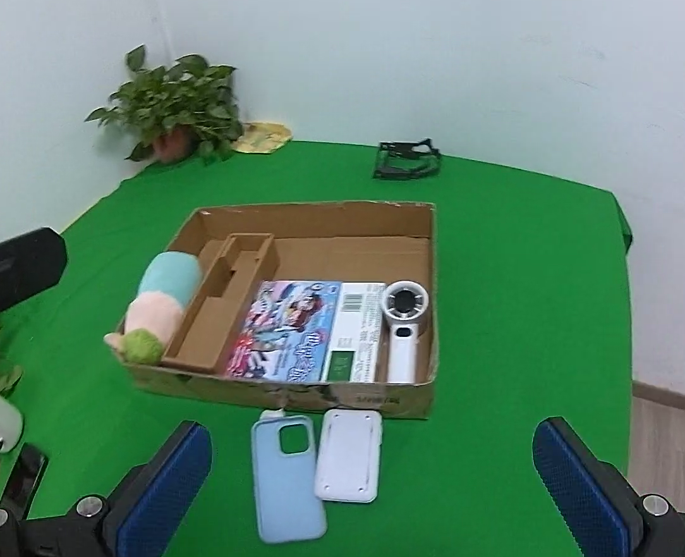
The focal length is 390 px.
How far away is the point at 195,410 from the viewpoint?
50.2cm

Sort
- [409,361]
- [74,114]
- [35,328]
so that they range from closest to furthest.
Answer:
[409,361]
[35,328]
[74,114]

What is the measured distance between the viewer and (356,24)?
81.6 cm

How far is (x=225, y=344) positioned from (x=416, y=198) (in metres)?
0.501

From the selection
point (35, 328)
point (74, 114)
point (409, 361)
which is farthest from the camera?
point (74, 114)

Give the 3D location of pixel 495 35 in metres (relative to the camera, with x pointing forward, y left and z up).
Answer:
(0.687, -0.321, 0.545)

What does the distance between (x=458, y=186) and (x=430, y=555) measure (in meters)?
0.727

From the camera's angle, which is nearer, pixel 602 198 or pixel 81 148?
pixel 602 198

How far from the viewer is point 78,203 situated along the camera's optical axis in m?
1.059

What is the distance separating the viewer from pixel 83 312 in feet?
2.269

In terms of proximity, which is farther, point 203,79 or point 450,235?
point 203,79

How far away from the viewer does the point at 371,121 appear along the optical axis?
3.252 ft

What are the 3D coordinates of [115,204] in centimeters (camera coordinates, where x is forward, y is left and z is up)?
(103.8, 70.1, 24.0)

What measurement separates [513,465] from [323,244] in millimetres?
495

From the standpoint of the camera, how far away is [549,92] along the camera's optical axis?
0.709 metres

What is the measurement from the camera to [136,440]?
0.475m

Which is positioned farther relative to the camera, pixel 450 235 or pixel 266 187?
pixel 266 187

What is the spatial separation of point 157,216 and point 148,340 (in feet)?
1.724

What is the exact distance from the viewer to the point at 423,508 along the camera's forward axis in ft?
1.191

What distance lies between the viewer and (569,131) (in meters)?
0.743

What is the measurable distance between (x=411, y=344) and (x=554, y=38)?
2.335 feet

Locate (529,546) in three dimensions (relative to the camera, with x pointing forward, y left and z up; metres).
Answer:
(0.303, -0.196, -0.282)

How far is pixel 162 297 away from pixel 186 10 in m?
1.021
